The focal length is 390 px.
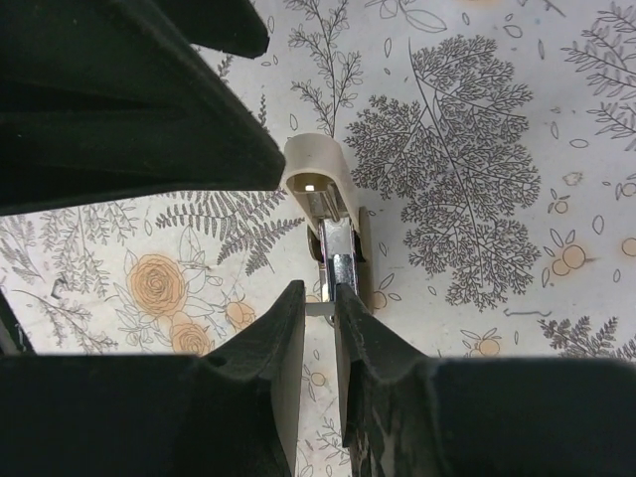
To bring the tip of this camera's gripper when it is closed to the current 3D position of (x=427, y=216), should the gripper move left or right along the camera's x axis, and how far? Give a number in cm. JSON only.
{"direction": "right", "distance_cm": 5.4}

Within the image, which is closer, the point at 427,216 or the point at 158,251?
the point at 427,216

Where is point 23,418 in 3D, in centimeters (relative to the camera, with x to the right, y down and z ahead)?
(-2.4, 1.4, 3.0)

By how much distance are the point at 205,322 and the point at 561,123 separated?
21.5 cm

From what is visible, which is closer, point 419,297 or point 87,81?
point 87,81

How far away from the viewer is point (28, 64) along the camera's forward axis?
7.3 centimetres

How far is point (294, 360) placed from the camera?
3.69 inches

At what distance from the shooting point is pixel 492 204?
18.8cm

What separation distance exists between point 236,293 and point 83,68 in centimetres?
16.4

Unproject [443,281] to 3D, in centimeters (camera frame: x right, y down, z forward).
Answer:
(6.2, 2.0, 19.8)

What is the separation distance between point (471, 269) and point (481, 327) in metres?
0.030

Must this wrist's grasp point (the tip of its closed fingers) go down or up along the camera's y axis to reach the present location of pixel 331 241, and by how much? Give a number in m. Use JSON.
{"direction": "up", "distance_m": 0.019}

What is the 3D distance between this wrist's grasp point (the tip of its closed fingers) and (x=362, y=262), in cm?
5.2

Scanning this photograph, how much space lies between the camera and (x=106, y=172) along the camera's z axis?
0.097 meters

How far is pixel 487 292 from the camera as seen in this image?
194 millimetres

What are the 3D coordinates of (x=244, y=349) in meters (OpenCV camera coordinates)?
(-0.016, 0.023, 0.083)

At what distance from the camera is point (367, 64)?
0.193 meters

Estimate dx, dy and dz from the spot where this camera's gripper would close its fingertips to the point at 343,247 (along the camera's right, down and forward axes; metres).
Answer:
(0.011, -0.016, 0.035)

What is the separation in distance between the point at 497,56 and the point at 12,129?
0.188 m

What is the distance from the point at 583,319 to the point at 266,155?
0.567 feet

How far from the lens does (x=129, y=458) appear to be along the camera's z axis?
0.029 m

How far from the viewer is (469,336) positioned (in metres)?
0.199

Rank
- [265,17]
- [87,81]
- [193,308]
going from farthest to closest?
[193,308]
[265,17]
[87,81]

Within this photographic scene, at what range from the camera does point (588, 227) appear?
0.589 ft

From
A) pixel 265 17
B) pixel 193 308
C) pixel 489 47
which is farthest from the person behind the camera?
pixel 193 308

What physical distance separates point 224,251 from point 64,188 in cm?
13.5
